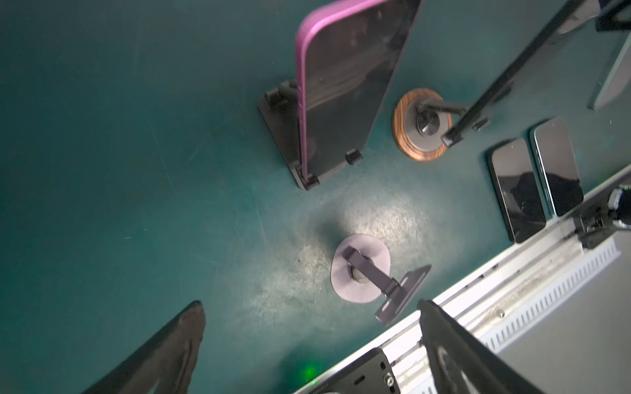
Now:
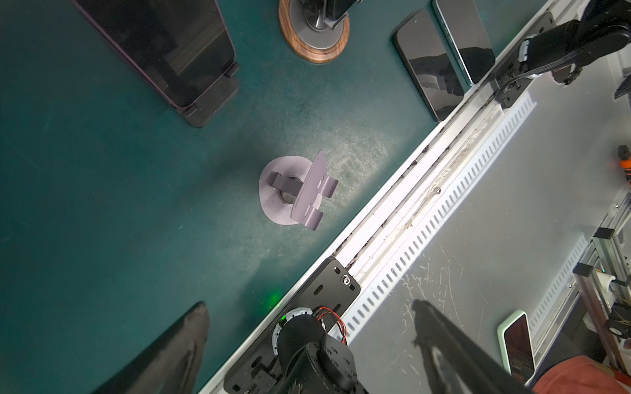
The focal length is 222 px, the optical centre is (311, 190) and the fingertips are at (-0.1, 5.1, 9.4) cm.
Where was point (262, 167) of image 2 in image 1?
[342, 239]
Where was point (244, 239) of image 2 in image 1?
[306, 301]
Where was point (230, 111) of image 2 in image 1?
[331, 182]
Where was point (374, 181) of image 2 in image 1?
[437, 282]
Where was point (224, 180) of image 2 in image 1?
[306, 239]
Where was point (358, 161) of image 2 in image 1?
[428, 258]
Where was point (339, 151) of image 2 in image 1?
[413, 244]
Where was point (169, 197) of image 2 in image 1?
[258, 241]
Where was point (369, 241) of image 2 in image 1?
[419, 344]
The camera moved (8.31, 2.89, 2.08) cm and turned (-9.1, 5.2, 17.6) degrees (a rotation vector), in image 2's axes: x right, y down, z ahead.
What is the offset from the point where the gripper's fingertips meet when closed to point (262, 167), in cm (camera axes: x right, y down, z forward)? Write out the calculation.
Same point in image 1: (342, 239)
Lens distortion: small
Corrected for the turn = (342, 239) rotated by (9.1, -5.2, -17.6) degrees = (329, 195)
Shift in x = 329 - 262 = 67 px
Pixels from centre = 329 - 311 = 18 px
Depth = (focal length × move right - pixels from centre × move ahead) / shift = (222 × 8.31 - 18 × 2.08) / 67 = (1844.82 - 37.44) / 67 = 1807.38 / 67 = 27.0 cm
Right of the camera ≈ -6.0 cm
Down from the camera ≈ -2.5 cm
Offset = (right, down, depth) - fingertips = (-6.0, -2.5, 27.0) - (-0.1, 5.1, 9.4) = (-5.9, -7.6, 17.6) cm
If I closed now, would that point be between the fingertips? no
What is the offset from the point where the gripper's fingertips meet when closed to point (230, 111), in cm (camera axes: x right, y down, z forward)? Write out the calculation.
Same point in image 1: (331, 182)
Lens distortion: small
Corrected for the turn = (331, 182) rotated by (9.1, -5.2, -17.6) degrees = (302, 144)
Shift in x = 302 - 230 = 72 px
Pixels from centre = 302 - 311 = -9 px
Depth = (focal length × move right - pixels from centre × move ahead) / shift = (222 × 8.31 - (-9) × 2.08) / 72 = (1844.82 - (-18.72)) / 72 = 1863.54 / 72 = 25.9 cm
Right of the camera ≈ -9.4 cm
Down from the camera ≈ -8.6 cm
Offset = (right, down, depth) - fingertips = (-9.4, -8.6, 25.9) - (-0.1, 5.1, 9.4) = (-9.3, -13.7, 16.5) cm
If I closed now, would that point be between the fingertips? no
